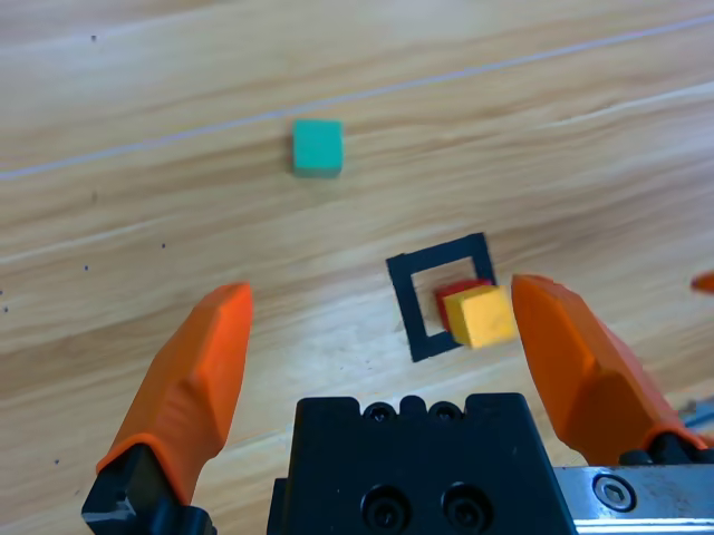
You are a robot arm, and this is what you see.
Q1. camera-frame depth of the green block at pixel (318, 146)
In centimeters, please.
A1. around 36.2 cm

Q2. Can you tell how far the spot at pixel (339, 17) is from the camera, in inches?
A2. around 15.8 in

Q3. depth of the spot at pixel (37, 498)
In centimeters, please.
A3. around 37.2 cm

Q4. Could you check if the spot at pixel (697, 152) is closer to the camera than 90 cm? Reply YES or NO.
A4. YES

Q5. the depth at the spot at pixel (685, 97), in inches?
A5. around 18.1 in

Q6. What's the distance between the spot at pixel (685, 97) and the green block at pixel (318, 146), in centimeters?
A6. around 40.0 cm

